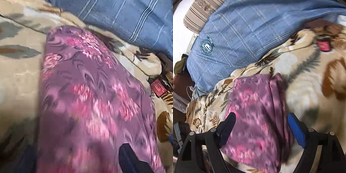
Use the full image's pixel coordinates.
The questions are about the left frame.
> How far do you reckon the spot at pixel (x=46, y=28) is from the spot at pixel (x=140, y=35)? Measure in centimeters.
28.9 centimeters
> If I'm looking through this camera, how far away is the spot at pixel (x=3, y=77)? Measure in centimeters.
17.9 centimeters
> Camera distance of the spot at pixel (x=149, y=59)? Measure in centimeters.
48.4 centimeters
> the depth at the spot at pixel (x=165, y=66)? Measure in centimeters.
49.7 centimeters
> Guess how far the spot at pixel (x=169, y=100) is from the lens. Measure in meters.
0.507 meters
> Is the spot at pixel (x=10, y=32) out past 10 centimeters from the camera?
Yes
